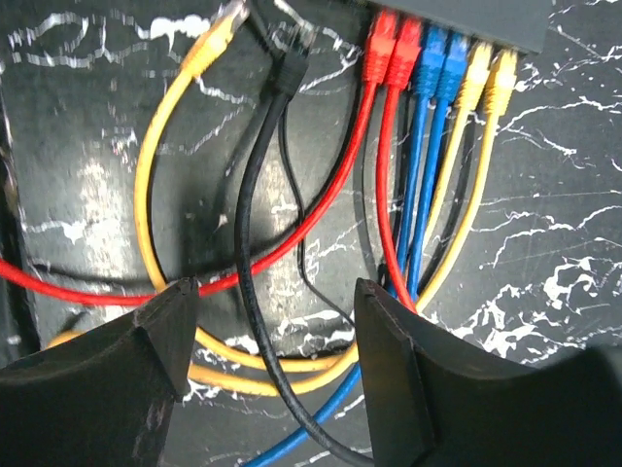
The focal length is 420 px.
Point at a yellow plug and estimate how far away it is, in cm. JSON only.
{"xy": [477, 72], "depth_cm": 23.0}
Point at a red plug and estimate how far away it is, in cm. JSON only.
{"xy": [380, 43], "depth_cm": 21.5}
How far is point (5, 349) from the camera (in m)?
0.21
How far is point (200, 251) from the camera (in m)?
0.23
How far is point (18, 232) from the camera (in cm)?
20.6
